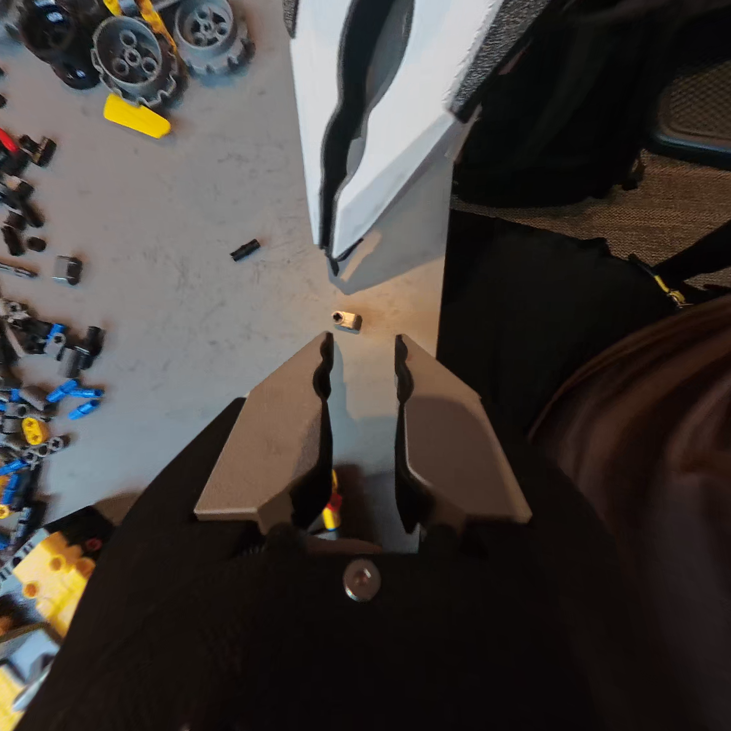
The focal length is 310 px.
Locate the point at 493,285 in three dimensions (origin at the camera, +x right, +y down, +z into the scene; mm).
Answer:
(107, -66, 255)

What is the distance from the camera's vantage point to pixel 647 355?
208 millimetres

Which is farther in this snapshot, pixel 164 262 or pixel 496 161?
pixel 496 161

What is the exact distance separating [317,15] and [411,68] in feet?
0.12

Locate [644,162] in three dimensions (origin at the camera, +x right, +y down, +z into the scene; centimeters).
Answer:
(73.3, -53.5, 80.6)

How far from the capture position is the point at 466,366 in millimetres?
259

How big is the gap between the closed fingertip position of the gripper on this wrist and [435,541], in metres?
0.11

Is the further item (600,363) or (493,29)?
(600,363)

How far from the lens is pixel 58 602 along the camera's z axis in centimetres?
13.3

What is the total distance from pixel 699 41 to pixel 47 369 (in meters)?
0.39

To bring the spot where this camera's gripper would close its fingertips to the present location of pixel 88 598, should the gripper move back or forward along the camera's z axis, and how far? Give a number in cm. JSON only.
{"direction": "back", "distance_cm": 10.1}

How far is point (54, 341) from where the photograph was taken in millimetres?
163

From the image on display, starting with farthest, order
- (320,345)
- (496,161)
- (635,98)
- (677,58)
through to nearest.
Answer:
(496,161) → (635,98) → (677,58) → (320,345)

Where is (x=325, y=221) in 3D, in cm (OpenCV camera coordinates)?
(-1.7, -5.9, 12.6)

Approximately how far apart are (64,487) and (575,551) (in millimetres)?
235

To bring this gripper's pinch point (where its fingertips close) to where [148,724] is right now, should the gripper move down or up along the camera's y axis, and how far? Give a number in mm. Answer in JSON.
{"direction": "down", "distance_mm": 58}

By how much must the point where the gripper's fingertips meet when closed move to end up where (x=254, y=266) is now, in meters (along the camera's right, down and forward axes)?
(-0.060, -0.039, 0.015)

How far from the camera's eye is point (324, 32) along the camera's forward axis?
0.09 metres

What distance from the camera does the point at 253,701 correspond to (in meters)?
0.04

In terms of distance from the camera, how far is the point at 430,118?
8.9cm

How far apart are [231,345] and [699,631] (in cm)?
24.8

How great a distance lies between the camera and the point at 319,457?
75mm

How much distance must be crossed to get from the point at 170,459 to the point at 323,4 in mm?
198

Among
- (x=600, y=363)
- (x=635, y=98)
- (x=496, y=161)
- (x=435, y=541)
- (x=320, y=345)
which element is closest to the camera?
(x=435, y=541)

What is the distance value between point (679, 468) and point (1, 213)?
0.38m

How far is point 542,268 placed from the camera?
25.2 centimetres

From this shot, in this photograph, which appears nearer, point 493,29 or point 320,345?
point 493,29
